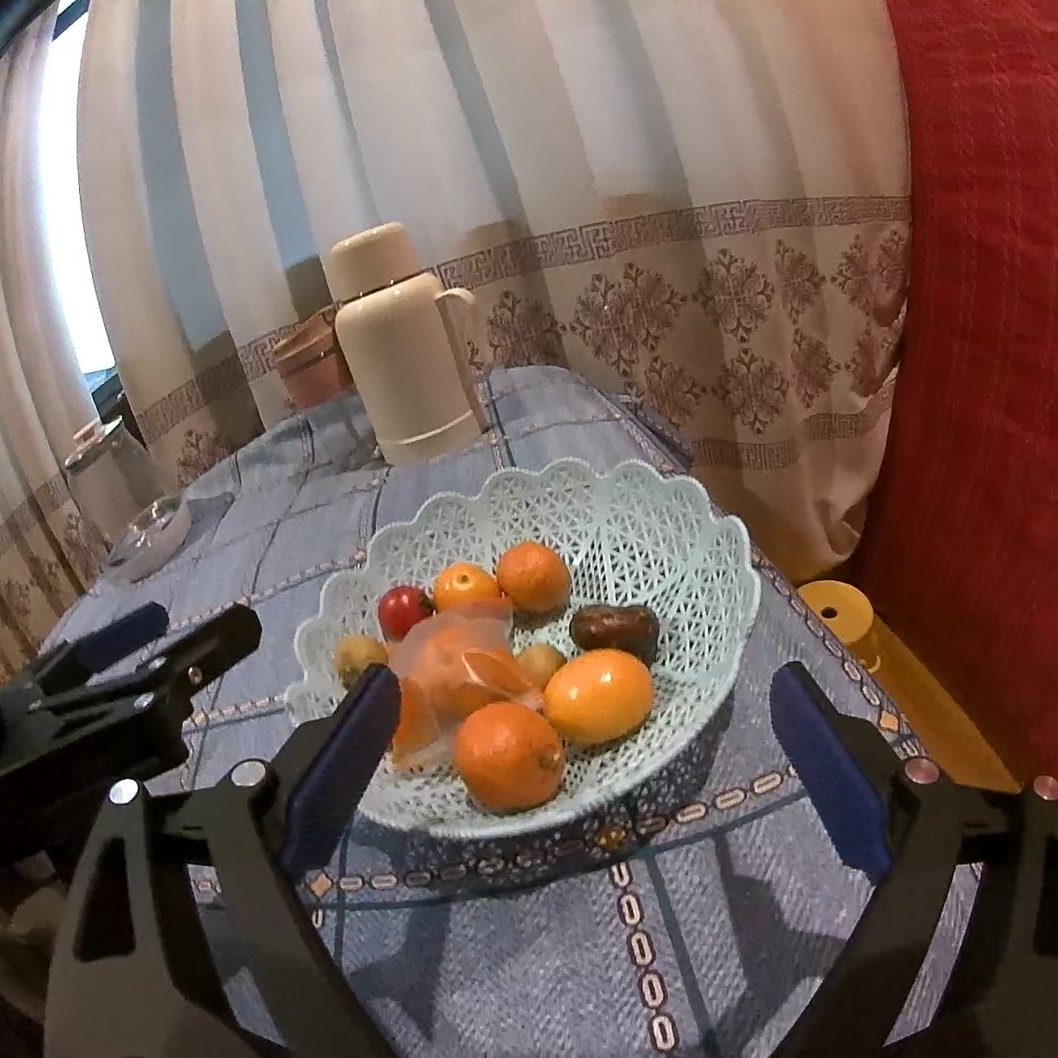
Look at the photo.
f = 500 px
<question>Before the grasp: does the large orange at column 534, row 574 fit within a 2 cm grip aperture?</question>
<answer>No</answer>
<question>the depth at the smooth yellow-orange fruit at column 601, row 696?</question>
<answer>Approximately 18.2 cm</answer>
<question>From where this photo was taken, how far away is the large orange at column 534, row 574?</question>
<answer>Approximately 25.3 cm</answer>
